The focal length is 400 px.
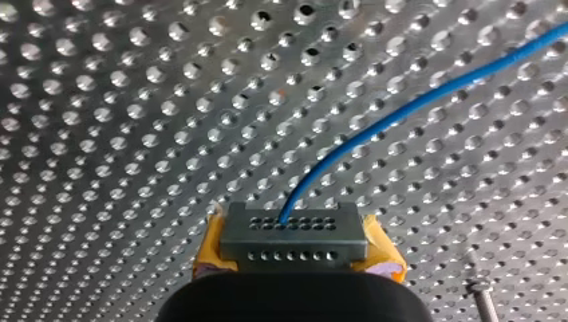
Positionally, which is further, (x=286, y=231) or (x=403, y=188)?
(x=403, y=188)

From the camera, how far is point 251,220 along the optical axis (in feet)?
0.38

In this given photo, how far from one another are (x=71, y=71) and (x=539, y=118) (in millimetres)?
241

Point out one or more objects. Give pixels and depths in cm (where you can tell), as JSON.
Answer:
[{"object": "grey connector block", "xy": [295, 224], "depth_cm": 11.4}, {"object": "blue cable", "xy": [402, 110]}]

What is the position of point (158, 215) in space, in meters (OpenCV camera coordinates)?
(-0.088, 0.030, 0.281)

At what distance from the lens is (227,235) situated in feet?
0.36

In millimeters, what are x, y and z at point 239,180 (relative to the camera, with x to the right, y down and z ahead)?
(-29, 5, 251)

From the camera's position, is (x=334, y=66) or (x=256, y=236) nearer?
(x=256, y=236)

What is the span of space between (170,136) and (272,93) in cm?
6.7

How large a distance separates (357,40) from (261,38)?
4.4cm

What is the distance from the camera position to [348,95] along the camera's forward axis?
0.674ft

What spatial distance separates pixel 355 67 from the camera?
0.20 meters

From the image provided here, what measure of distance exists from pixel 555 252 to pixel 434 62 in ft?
0.57

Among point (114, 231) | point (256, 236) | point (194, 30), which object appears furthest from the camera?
point (114, 231)

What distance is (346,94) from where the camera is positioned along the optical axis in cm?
20.5

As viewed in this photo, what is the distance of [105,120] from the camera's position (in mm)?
229

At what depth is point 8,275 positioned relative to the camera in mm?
346

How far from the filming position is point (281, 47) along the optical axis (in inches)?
7.55
